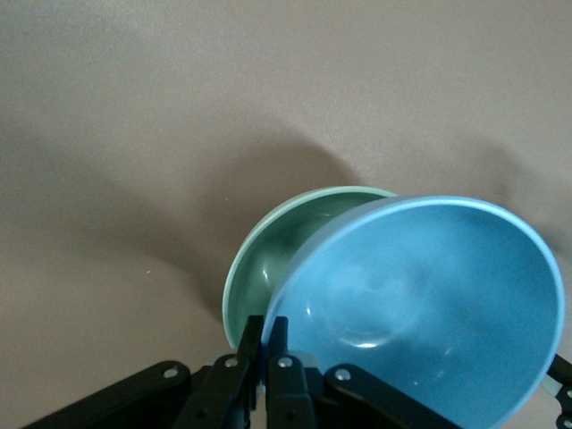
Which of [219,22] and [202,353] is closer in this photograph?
[219,22]

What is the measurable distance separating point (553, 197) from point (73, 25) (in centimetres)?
33.5

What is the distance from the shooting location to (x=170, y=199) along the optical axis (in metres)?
0.213

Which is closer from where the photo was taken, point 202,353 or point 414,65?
point 414,65

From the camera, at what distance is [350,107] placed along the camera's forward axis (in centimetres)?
21.7

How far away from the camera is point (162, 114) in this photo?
19.9 centimetres

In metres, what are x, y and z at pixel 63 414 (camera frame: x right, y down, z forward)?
(-0.060, 0.052, 0.091)

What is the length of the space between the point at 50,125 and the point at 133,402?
0.166 m

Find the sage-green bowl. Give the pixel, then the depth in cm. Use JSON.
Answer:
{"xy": [273, 259], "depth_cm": 22.0}

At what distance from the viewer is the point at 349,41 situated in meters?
0.205

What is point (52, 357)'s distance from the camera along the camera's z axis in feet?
0.750

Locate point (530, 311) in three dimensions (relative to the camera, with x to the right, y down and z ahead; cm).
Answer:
(11.3, 4.3, 16.0)

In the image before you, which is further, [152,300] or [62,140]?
[152,300]

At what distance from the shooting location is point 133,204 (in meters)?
0.210

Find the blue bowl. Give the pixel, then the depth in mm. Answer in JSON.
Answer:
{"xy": [429, 308], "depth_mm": 196}

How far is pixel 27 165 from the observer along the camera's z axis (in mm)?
194

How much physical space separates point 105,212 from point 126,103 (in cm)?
6.6

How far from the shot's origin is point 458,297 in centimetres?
18.7

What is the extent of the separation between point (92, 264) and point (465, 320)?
0.222m
